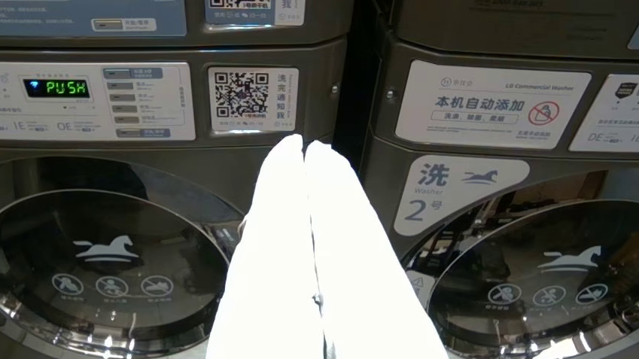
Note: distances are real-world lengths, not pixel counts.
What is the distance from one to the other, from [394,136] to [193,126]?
24.8 cm

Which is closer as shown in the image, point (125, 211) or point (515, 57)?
point (515, 57)

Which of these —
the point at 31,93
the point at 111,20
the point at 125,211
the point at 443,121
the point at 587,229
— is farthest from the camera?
the point at 587,229

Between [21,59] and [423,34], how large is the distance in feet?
1.402

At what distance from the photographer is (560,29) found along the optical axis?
1.760 ft

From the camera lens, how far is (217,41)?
1.683 feet

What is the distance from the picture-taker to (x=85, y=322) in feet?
2.780

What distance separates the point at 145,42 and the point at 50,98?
5.30 inches

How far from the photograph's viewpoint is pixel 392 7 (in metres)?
0.555

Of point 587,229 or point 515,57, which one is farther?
point 587,229

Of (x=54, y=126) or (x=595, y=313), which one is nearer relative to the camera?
(x=54, y=126)

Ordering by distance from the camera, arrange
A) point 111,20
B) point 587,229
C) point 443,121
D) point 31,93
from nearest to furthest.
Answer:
point 111,20, point 31,93, point 443,121, point 587,229

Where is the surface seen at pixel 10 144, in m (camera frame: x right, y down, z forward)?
(-0.378, -0.043, 0.566)

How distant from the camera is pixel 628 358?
1.053 m

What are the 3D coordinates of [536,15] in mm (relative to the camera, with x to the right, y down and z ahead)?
(213, -163, 525)

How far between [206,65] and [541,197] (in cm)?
48.6

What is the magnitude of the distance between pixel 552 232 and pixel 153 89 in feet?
2.007

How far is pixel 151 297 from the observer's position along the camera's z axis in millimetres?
821

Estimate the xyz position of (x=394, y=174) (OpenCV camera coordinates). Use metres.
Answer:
(0.095, -0.007, 0.672)

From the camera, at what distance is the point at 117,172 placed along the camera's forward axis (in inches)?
24.65

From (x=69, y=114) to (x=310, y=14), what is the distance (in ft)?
0.964

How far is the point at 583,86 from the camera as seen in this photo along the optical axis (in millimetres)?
587

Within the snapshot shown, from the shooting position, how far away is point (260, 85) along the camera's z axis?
560mm
